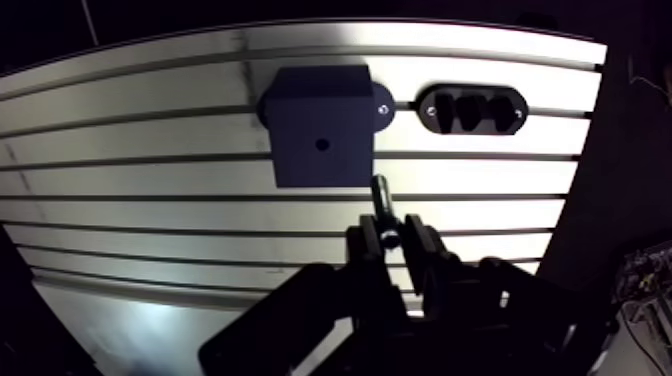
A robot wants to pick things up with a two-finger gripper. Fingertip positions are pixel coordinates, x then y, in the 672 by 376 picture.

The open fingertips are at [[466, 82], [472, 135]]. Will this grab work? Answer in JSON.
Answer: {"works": true}

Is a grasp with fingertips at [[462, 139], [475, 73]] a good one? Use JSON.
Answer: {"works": true}

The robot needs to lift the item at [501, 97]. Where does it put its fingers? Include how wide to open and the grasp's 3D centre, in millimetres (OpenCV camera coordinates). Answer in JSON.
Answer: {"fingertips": [[466, 136], [477, 77]], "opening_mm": 57, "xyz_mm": [130, -72, 307]}

